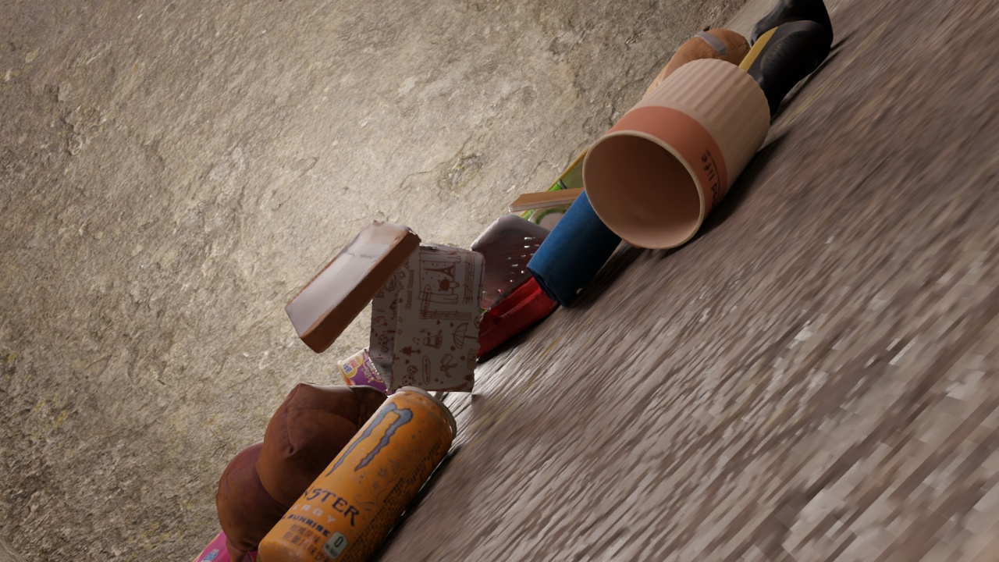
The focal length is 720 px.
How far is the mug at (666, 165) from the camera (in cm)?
47.1
